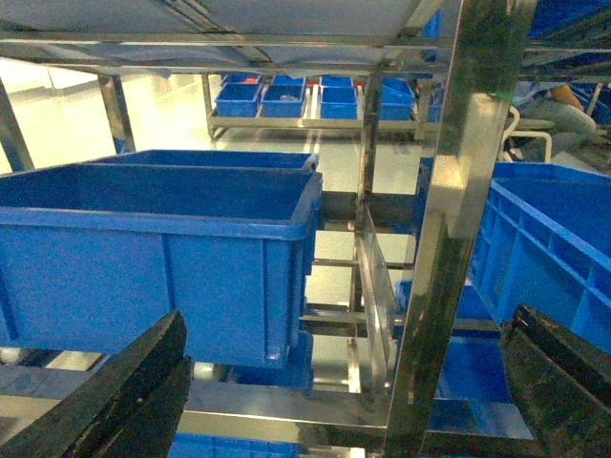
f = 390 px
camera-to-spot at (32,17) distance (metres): 0.403
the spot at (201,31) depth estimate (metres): 0.439
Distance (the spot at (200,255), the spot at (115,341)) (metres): 0.159
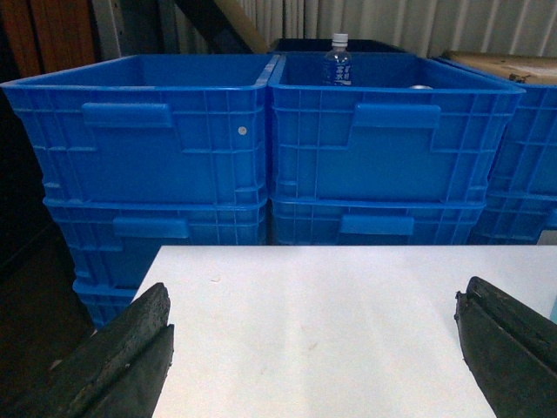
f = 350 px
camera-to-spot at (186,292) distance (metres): 0.418
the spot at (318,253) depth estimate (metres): 0.485
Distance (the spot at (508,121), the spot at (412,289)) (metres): 0.249
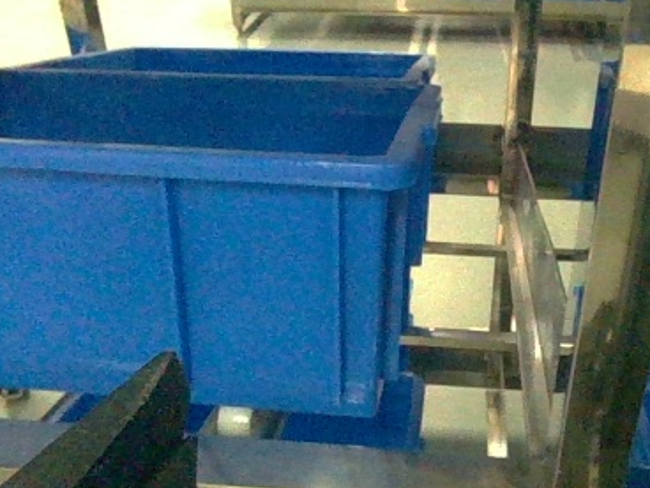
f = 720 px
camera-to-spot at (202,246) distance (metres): 0.440
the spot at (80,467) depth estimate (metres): 0.081
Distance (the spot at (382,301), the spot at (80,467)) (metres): 0.363
